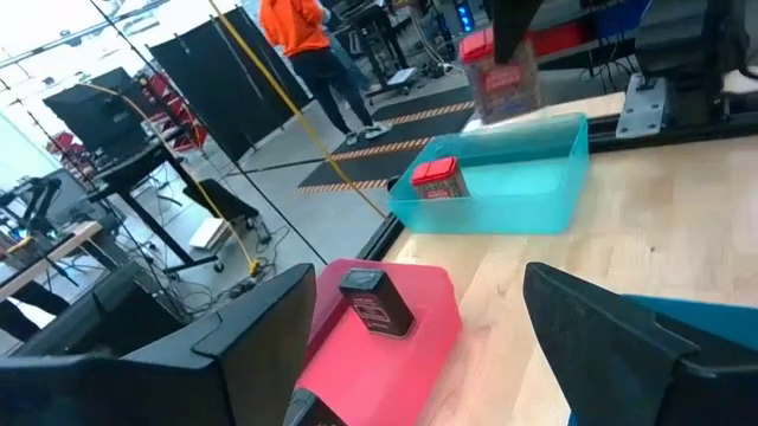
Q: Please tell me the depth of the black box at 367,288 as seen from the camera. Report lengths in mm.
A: 405 mm, roughly.
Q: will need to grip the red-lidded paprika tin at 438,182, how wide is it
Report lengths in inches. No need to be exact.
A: I'd put it at 3 in.
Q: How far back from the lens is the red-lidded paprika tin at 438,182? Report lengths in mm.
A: About 541 mm.
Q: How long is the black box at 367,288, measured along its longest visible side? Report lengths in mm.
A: It's about 95 mm long.
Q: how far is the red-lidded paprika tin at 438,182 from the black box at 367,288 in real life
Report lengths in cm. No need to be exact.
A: That's roughly 21 cm.
